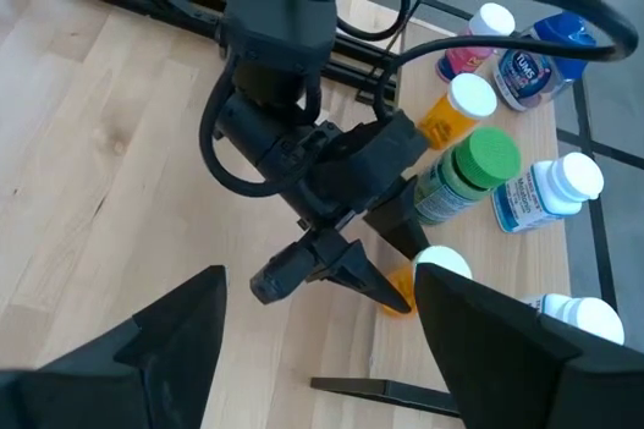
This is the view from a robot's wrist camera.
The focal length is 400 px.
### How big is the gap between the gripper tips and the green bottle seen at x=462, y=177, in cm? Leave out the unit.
23.2

